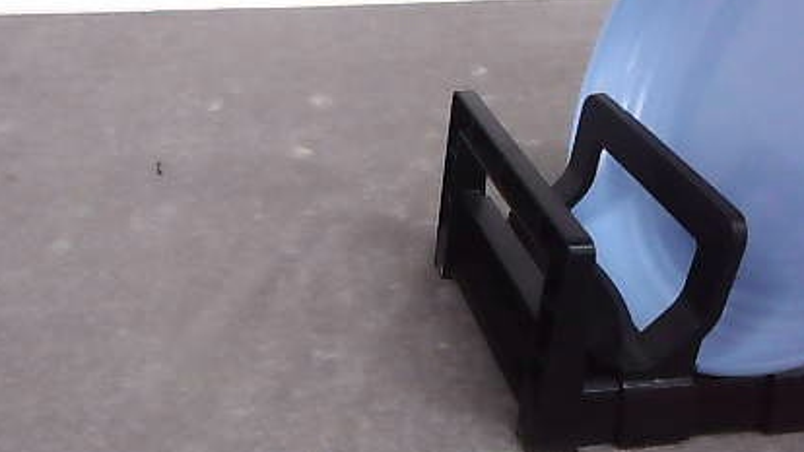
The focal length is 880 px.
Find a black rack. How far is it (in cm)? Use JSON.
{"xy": [595, 381], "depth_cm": 28.0}
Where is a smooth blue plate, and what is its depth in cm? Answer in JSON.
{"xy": [746, 35], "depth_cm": 32.8}
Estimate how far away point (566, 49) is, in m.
0.608
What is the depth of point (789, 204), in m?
0.296
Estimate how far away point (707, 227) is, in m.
0.265
